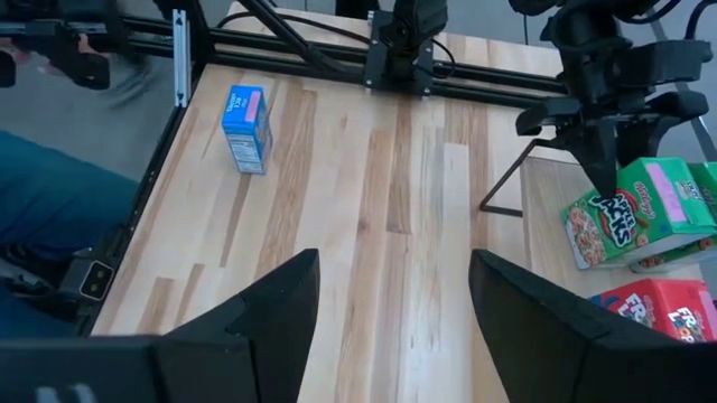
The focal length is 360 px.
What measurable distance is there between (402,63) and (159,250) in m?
0.496

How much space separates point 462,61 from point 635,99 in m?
0.425

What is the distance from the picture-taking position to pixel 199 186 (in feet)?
1.845

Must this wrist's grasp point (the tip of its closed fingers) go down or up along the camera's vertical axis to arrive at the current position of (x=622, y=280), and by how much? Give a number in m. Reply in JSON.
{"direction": "down", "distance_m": 0.064}

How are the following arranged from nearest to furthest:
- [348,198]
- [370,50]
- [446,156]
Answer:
1. [348,198]
2. [446,156]
3. [370,50]

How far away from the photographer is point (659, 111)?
36.1 centimetres

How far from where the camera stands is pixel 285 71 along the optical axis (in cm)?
67.0

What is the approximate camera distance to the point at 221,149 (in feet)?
1.947

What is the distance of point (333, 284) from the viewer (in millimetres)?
513

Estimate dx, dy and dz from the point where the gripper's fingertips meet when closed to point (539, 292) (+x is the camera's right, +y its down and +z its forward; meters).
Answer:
(0.027, 0.000, -0.034)

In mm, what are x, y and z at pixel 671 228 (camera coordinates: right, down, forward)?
(252, 20, 290)

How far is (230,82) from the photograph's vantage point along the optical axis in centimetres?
65.7

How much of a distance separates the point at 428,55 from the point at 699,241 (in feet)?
1.669

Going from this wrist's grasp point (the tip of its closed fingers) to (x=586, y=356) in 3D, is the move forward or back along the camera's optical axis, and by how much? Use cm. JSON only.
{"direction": "back", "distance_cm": 5.1}

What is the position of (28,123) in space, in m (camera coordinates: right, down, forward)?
(-1.404, -0.341, 1.507)

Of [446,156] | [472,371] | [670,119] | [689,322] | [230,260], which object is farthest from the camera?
[446,156]

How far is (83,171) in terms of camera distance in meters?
0.686

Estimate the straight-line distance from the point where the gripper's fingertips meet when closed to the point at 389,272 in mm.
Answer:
427

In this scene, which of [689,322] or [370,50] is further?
[370,50]

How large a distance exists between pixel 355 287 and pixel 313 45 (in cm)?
42.6

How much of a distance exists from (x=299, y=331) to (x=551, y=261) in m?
0.384

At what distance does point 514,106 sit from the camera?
0.681 m

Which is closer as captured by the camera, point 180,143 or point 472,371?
point 472,371

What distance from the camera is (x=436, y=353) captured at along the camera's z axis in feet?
1.586

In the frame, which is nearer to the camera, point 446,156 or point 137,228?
point 137,228

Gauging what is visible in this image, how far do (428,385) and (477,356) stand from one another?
7.9cm

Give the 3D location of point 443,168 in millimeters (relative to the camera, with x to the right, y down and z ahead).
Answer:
(139, -61, 613)
